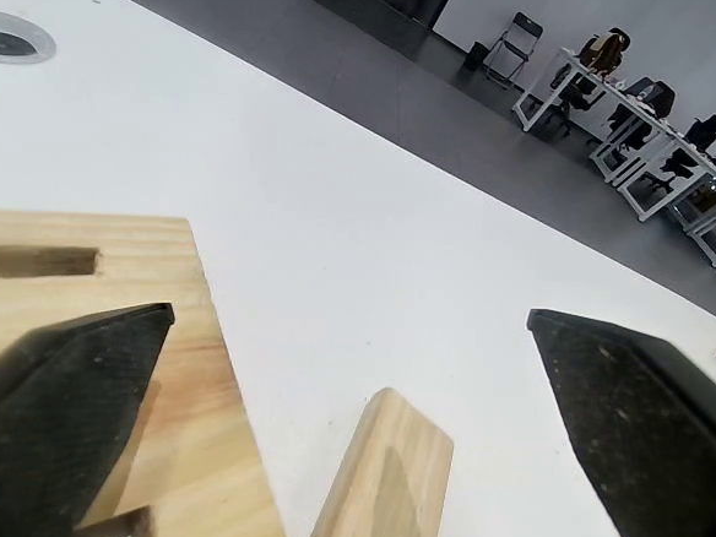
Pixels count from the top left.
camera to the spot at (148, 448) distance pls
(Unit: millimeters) 99 mm
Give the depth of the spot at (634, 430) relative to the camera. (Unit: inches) 2.5 in
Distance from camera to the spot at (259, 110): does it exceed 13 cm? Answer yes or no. yes
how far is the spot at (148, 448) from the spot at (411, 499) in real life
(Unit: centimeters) 9.1 cm
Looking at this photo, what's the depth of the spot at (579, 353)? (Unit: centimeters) 7.8 cm
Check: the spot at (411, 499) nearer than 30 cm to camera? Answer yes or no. yes
